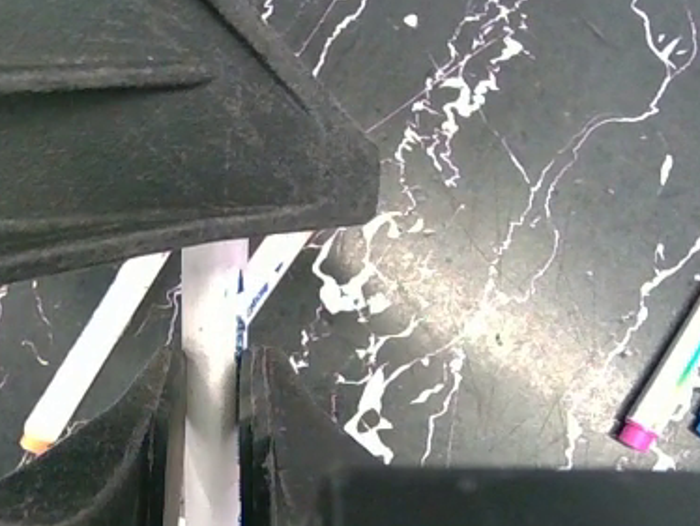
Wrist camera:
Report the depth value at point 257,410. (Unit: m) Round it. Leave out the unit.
0.10
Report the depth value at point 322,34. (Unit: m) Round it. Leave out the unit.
0.27
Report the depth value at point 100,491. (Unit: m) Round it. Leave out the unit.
0.07
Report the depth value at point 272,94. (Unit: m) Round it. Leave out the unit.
0.11
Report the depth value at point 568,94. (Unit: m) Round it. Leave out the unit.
0.27
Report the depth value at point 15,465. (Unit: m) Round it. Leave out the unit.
0.26
